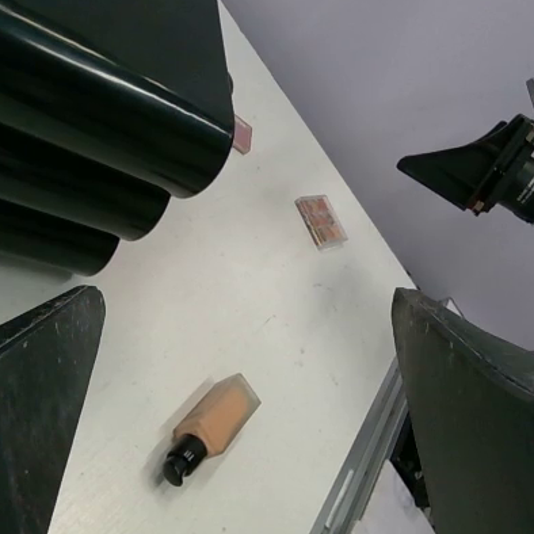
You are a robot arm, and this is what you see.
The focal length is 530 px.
Operator: What's the distance from the claw tips to the beige foundation bottle at pixel (x=212, y=424)? No need to be exact.
Robot: 11 inches
